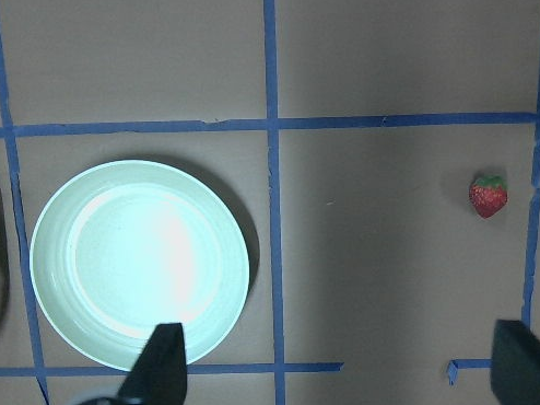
Left or right: where is the strawberry at pixel (x=486, y=192) relative to the jaws? Right
Which way is the plate at pixel (x=137, y=247) from the fingertips, left or right, and how far? Left: 170mm
By how much should the gripper move forward to bring its tips level with the strawberry at pixel (x=486, y=192)? Roughly 288mm
Estimate how much forward motion is left before the fingertips come level with the plate at pixel (x=137, y=247). Roughly 306mm
